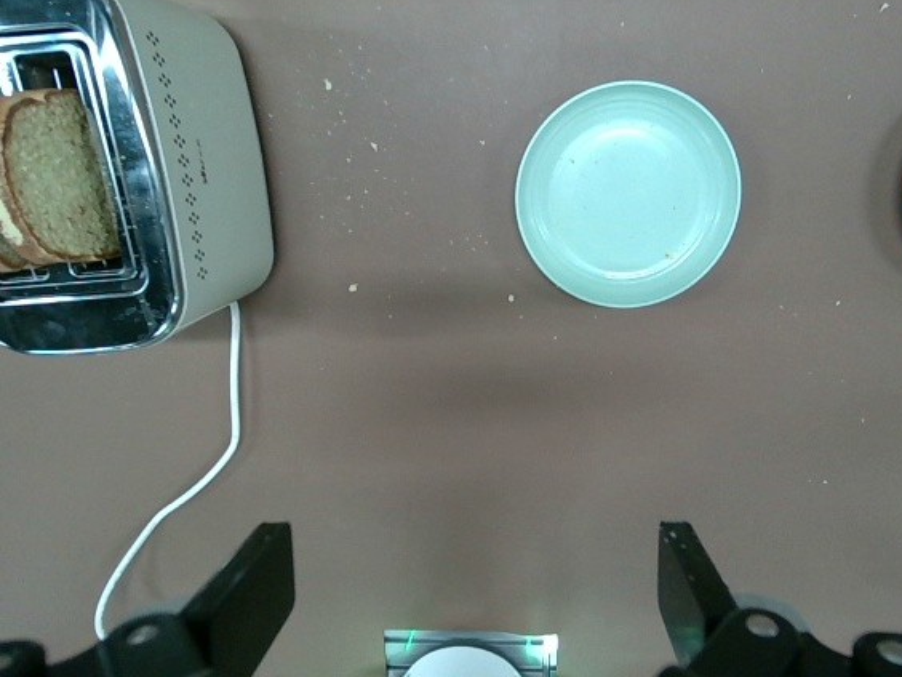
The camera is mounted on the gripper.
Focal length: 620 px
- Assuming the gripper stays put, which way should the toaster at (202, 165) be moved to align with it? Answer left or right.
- right
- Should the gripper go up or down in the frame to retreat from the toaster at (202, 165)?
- down
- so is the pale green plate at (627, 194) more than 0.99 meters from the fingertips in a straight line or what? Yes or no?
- no
